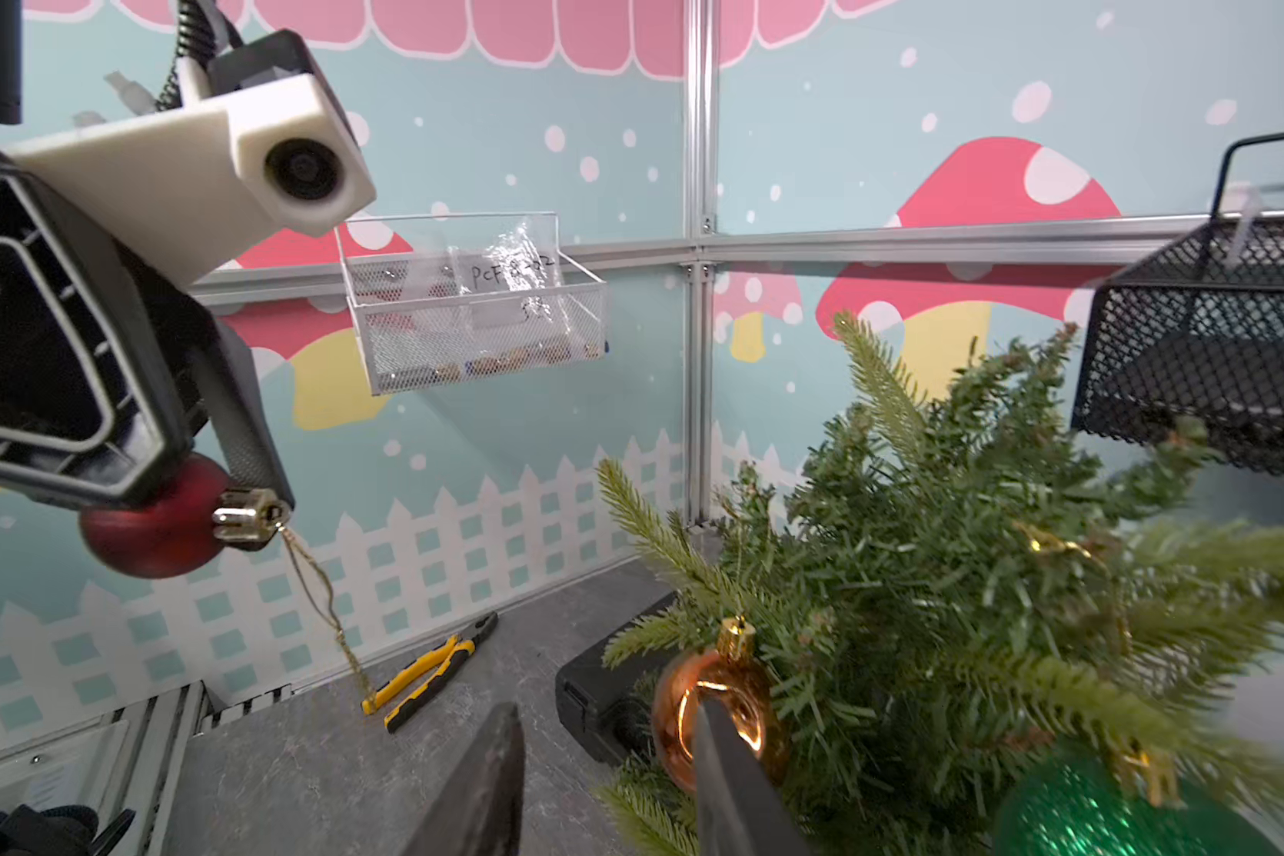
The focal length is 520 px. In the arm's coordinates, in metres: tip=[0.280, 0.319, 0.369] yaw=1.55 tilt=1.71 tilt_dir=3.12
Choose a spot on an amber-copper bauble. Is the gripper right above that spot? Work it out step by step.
Amber-copper bauble: at (723, 674)
Spot straight below the gripper: below the image
Error right in the image ≈ 0.034 m
Error up in the image ≈ 0.064 m
Image right, in the arm's axes = (cos(yaw), sin(yaw)) = (cos(1.55), sin(1.55)) = (0.021, 1.000)
Image up, in the arm's axes = (-sin(yaw), cos(yaw)) = (-1.000, 0.021)
Move = error right × image right + error up × image up = 0.034 × (0.021, 1.000) + 0.064 × (-1.000, 0.021) = (-0.063, 0.035) m
New position = tip + move = (0.280, 0.319) + (-0.063, 0.035) = (0.217, 0.354) m
Length of the move = √((-0.063)² + 0.035²) = 0.072 m
Lined up (within 0.02 m)? 0.072 ≥ 0.02, so no
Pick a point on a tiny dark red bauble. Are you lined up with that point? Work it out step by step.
Tiny dark red bauble: at (154, 543)
Spot straight below the gripper: below the image
Error right in the image ≈ -0.099 m
Error up in the image ≈ 0.024 m
Image right, in the arm's axes = (cos(yaw), sin(yaw)) = (cos(1.55), sin(1.55)) = (0.021, 1.000)
Image up, in the arm's axes = (-sin(yaw), cos(yaw)) = (-1.000, 0.021)
Move = error right × image right + error up × image up = -0.099 × (0.021, 1.000) + 0.024 × (-1.000, 0.021) = (-0.026, -0.098) m
New position = tip + move = (0.280, 0.319) + (-0.026, -0.098) = (0.254, 0.221) m
Length of the move = √((-0.026)² + (-0.098)²) = 0.101 m
Lined up (within 0.02 m)? 0.101 ≥ 0.02, so no
